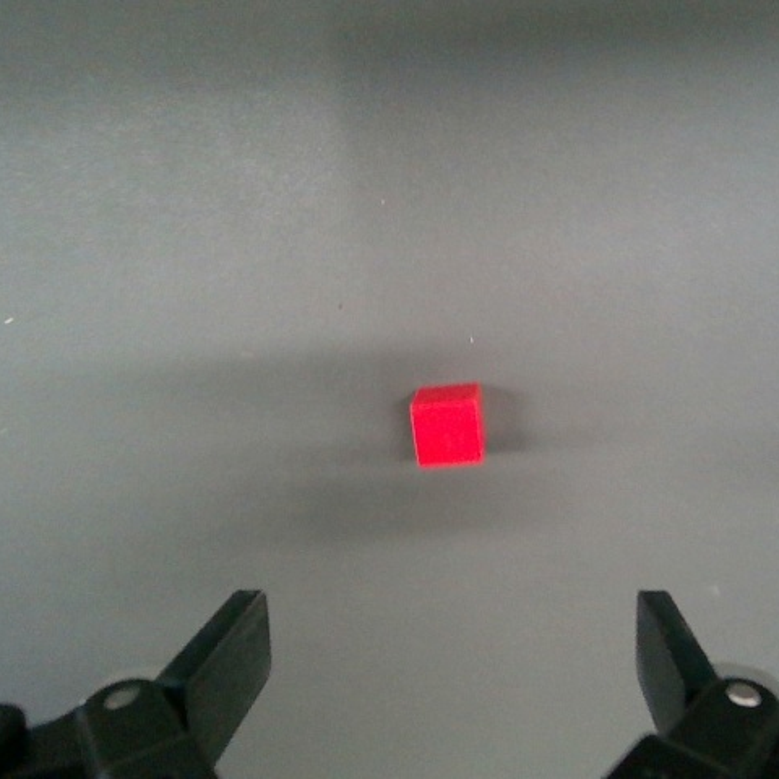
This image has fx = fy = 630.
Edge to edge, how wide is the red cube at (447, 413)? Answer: Around 3.7 cm across.
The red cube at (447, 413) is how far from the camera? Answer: 33.5 cm.
